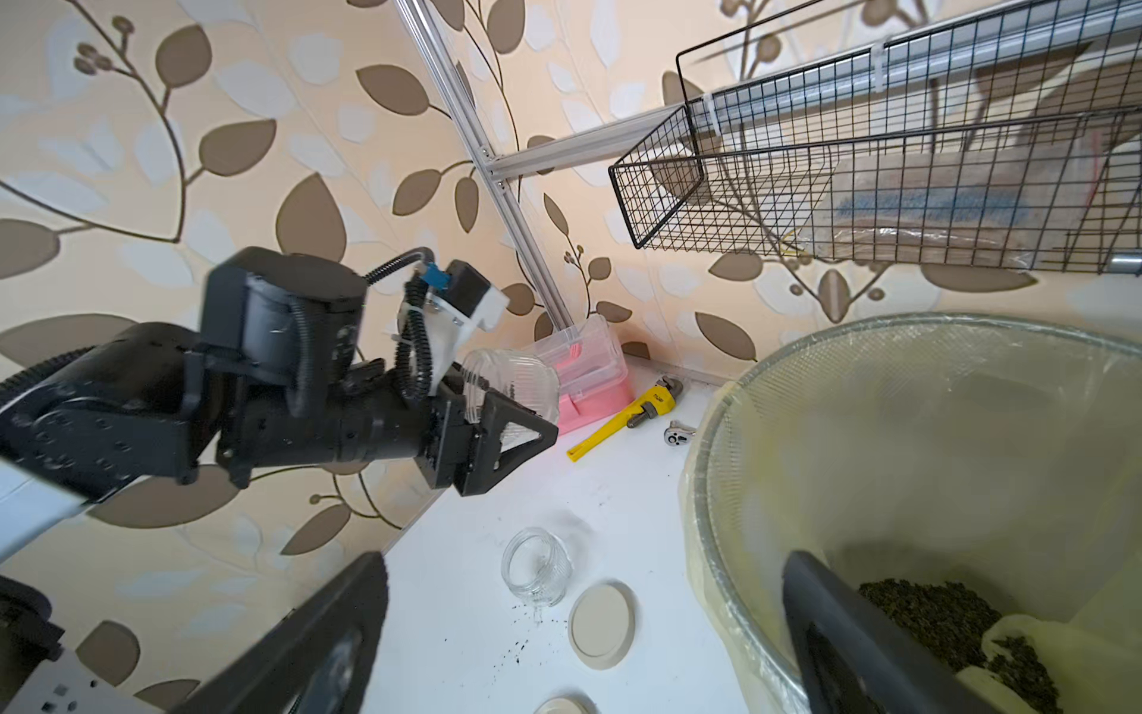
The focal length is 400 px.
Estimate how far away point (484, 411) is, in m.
0.30
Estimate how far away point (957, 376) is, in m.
0.29
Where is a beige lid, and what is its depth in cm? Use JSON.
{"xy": [600, 626], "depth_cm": 48.8}
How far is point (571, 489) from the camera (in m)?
0.67
